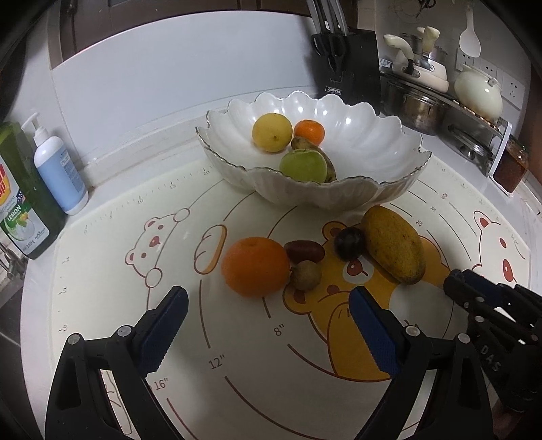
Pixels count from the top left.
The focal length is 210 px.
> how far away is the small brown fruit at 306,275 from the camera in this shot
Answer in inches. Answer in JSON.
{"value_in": 5.7}
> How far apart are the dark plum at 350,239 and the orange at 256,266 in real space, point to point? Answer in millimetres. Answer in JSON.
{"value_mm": 81}
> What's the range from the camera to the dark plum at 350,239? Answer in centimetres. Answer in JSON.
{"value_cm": 16.0}
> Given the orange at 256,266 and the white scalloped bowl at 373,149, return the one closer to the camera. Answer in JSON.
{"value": "orange"}
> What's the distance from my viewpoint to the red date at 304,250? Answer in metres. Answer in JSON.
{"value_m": 0.162}
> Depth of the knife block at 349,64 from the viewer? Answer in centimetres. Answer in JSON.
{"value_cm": 28.6}
